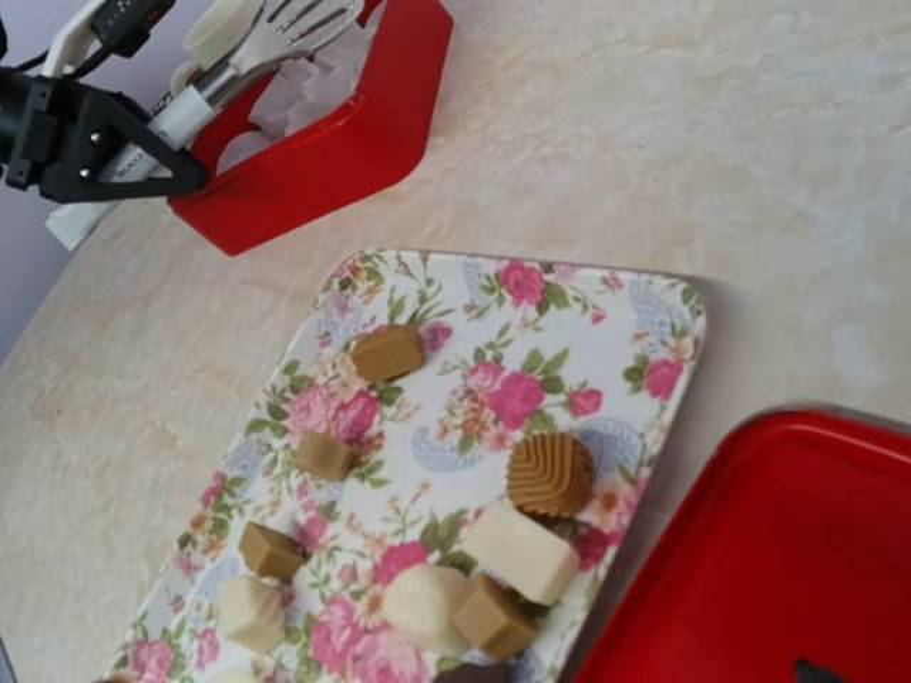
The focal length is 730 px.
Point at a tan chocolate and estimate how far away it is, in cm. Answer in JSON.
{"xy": [387, 355], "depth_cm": 31.8}
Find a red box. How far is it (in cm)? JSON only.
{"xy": [356, 152], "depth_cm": 40.8}
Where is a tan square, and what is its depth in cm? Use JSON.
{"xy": [320, 456], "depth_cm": 29.9}
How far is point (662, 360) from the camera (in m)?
0.251
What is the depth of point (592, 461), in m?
0.244
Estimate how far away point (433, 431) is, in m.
0.297
